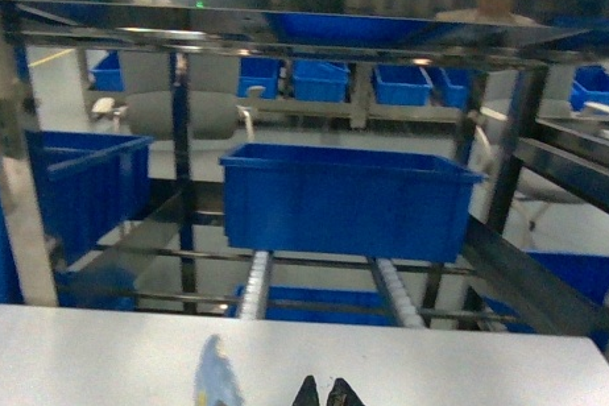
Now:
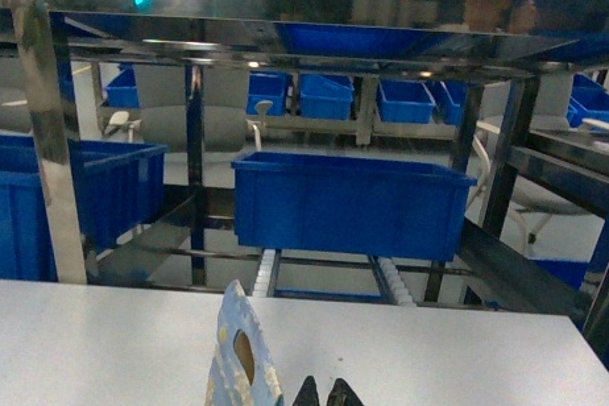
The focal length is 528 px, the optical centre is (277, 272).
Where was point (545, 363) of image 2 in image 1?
[567, 396]
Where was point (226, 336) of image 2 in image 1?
[205, 404]
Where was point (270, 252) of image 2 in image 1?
[262, 255]
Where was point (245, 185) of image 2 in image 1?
[235, 183]
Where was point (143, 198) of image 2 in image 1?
[126, 195]
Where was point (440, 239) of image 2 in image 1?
[443, 239]
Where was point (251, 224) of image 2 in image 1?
[241, 225]
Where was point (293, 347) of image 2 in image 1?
[286, 381]
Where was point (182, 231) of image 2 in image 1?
[170, 228]
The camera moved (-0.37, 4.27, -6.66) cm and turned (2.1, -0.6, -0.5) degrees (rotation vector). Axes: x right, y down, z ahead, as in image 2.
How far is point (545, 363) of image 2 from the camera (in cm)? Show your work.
Same point in image 1: (567, 396)
Lens distortion: small
With the camera's turn undone = (567, 396) rotated by (-2.1, 0.6, 0.5) degrees = (576, 420)
Parallax in y = 420 - 363 = 57 px
Pixels from centre = 420 - 272 = 148 px
Depth = (focal length · move down - pixels from centre · move ahead) / parallax = (528 · 4.27 - 148 · (-6.66)) / 57 = (2254.56 - (-985.68)) / 57 = 3240.24 / 57 = 56.8 cm
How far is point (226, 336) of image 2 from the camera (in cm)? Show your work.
Same point in image 1: (205, 404)
Lens distortion: small
With the camera's turn undone = (205, 404) rotated by (-2.1, 0.6, 0.5) degrees = (209, 424)
Parallax in y = 424 - 336 = 88 px
Pixels from centre = 424 - 272 = 152 px
Depth = (focal length · move down - pixels from centre · move ahead) / parallax = (528 · 4.27 - 152 · (-6.66)) / 88 = (2254.56 - (-1012.32)) / 88 = 3266.88 / 88 = 37.1 cm
